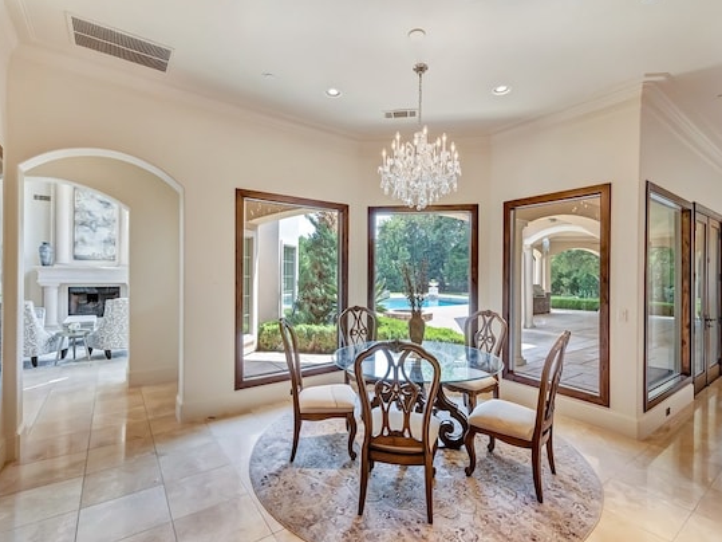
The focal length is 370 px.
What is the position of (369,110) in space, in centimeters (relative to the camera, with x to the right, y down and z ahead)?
(9, -175, 400)

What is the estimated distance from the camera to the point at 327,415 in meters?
2.93

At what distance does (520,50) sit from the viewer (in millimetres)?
2821

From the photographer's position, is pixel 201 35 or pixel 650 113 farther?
pixel 650 113

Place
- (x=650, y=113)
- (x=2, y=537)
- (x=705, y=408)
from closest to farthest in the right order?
(x=2, y=537) < (x=650, y=113) < (x=705, y=408)

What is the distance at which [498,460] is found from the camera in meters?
2.92

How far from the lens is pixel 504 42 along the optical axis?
2.72 meters

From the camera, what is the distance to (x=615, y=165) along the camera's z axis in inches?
137

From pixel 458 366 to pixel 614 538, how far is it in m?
1.33

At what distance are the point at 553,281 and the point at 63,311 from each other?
366 inches

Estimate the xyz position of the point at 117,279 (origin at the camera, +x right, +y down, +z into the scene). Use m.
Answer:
(-5.33, 0.19, 8.12)

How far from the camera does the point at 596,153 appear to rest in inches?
142

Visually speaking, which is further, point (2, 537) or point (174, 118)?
point (174, 118)

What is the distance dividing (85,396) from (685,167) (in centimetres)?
754

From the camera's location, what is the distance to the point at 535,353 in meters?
4.73

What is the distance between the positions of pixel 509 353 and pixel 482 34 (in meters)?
3.40

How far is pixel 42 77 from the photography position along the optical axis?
9.93 ft

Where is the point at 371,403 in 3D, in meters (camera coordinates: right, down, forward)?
(0.07, 0.89, 2.47)

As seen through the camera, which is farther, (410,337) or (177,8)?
(410,337)

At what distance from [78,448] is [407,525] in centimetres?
283

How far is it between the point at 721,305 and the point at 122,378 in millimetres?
8835

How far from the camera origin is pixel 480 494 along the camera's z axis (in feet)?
8.16

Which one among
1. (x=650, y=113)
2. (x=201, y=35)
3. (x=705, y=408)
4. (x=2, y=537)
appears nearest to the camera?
(x=2, y=537)
